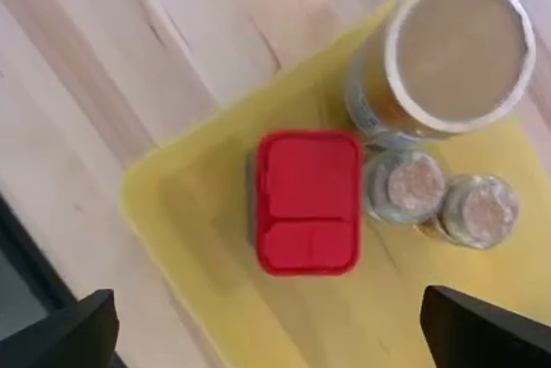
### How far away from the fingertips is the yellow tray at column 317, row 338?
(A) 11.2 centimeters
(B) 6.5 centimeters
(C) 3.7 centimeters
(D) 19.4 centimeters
D

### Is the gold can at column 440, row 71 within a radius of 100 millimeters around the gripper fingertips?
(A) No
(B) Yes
A

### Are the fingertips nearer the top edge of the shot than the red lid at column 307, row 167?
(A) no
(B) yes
A

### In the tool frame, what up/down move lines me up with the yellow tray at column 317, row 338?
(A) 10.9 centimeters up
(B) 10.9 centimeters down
B

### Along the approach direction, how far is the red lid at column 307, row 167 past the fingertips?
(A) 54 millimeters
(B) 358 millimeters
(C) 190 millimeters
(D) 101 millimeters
D

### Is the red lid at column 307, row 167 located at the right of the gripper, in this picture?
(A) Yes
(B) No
A

